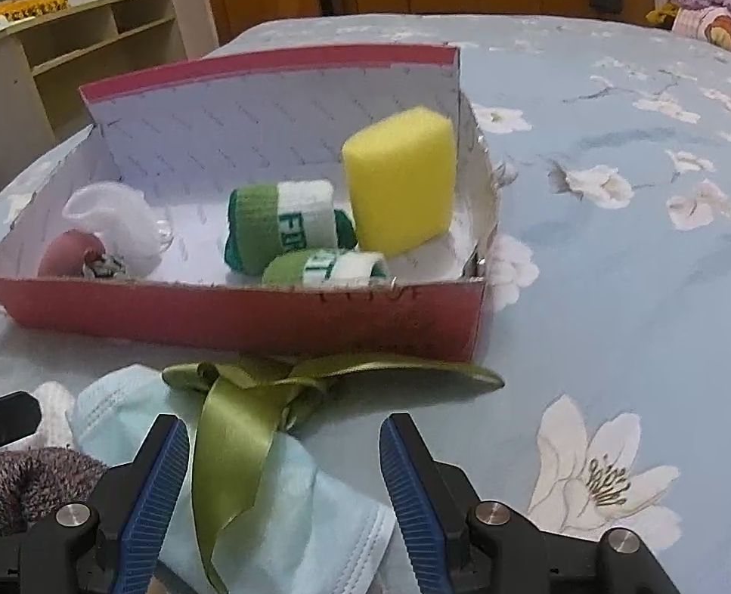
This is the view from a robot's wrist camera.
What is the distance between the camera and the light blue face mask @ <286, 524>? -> 0.134m.
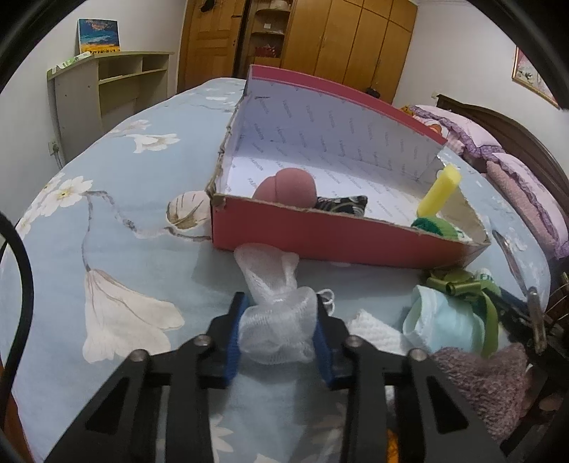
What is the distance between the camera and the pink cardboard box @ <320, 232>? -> 0.124m.
